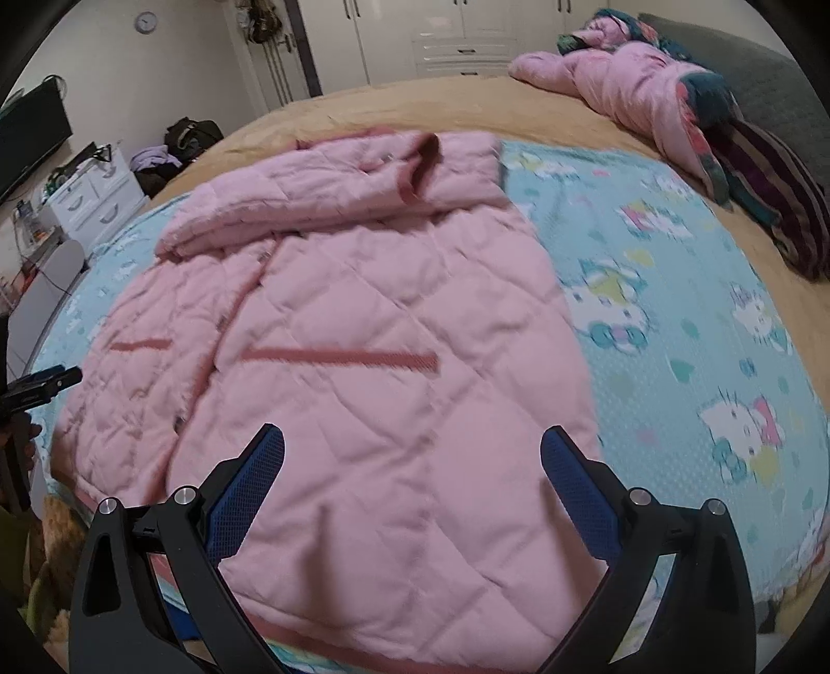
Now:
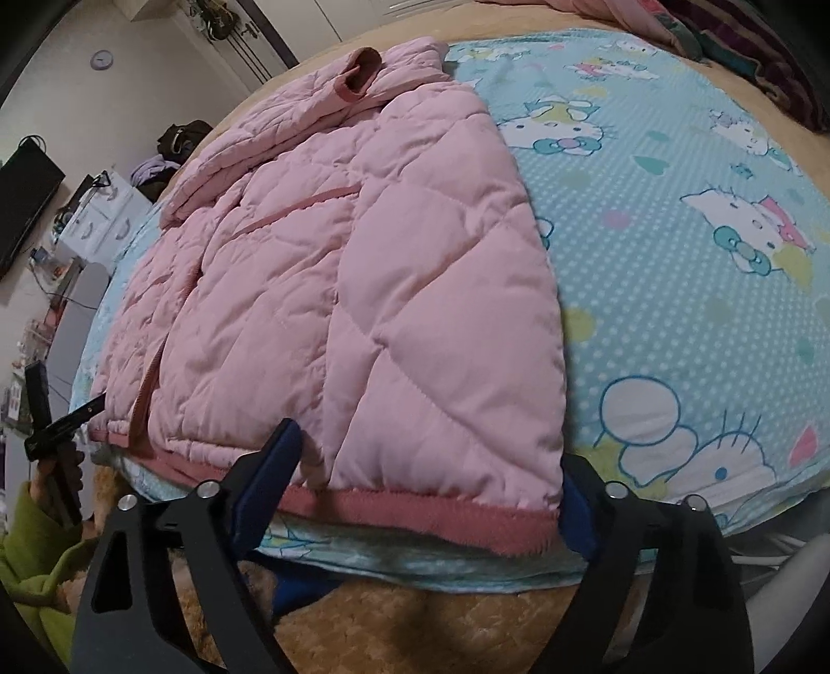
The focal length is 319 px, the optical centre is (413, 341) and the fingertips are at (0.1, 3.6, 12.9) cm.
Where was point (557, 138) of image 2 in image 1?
[610, 324]
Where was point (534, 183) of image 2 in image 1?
[590, 385]
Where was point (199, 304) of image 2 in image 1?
[229, 432]
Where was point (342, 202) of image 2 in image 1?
[422, 383]
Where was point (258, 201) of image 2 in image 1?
[295, 307]
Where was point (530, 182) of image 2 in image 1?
[587, 383]
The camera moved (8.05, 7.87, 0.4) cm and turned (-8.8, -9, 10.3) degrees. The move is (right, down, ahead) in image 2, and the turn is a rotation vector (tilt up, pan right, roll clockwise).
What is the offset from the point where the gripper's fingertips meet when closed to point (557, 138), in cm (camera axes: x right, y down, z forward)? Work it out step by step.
In image 1: (610, 324)
Lens distortion: significant, but it mostly cancels in the depth
Corrected for the turn = (610, 324) rotated by (8.8, 9, -10.3) degrees = (683, 223)
Parallax in x = 683 - 557 = 126 px
Pixels from centre = 683 - 413 = 270 px
Depth = (focal length × move right - pixels from centre × move ahead) / parallax = (319 × 8.05 - 270 × 0.4) / 126 = (2567.95 - 108) / 126 = 2459.95 / 126 = 19.5 cm
Right of the camera ≈ 11.4 cm
Down from the camera ≈ -16.0 cm
Offset = (right, down, depth) - fingertips = (11.4, -16.0, 19.5) - (0.1, 3.6, 12.9) = (11.3, -19.6, 6.6) cm
Between the fingers? no
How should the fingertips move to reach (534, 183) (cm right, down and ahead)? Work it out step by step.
In image 1: (590, 385)
Lens distortion: too large to triangulate
Depth ≈ 17.6 cm
Right of the camera ≈ 7.8 cm
Down from the camera ≈ -10.1 cm
Offset = (right, down, depth) - fingertips = (7.8, -10.1, 17.6) - (0.1, 3.6, 12.9) = (7.7, -13.7, 4.7) cm
Between the fingers? no
